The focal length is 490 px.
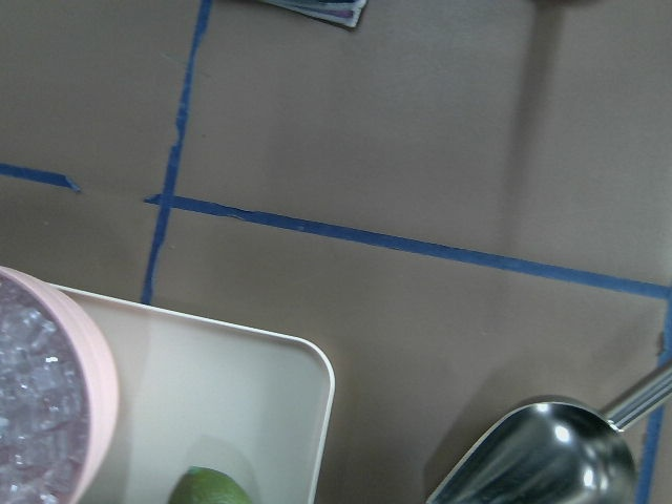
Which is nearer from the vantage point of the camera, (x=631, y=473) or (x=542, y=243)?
(x=631, y=473)

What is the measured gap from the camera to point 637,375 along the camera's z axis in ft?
1.19

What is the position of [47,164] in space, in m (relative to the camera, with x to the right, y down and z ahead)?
(-0.246, -0.073, 0.412)

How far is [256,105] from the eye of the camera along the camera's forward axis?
0.40m

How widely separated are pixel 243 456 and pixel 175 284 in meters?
0.15

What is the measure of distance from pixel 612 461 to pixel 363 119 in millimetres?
305

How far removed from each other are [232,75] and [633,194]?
0.33m

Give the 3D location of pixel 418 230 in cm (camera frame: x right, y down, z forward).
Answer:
(6.4, -1.6, 38.3)

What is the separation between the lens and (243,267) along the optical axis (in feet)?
1.29

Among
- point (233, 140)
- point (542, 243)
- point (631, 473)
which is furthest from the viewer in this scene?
point (233, 140)

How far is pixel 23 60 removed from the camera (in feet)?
1.37

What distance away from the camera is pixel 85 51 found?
16.26 inches

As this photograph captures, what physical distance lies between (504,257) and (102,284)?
1.072 ft

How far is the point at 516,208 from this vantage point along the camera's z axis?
377mm

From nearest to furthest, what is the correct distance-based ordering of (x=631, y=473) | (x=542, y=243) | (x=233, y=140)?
1. (x=631, y=473)
2. (x=542, y=243)
3. (x=233, y=140)

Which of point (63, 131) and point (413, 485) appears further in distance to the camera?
point (63, 131)

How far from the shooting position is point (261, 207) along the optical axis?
39.5 centimetres

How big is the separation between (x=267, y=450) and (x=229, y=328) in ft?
0.33

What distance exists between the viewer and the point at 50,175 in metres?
0.41

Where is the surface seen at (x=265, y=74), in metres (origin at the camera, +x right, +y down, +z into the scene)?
(-0.059, -0.145, 0.399)

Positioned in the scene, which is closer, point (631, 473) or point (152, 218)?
point (631, 473)

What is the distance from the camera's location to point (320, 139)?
39.3 centimetres

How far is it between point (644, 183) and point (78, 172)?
45.5 centimetres
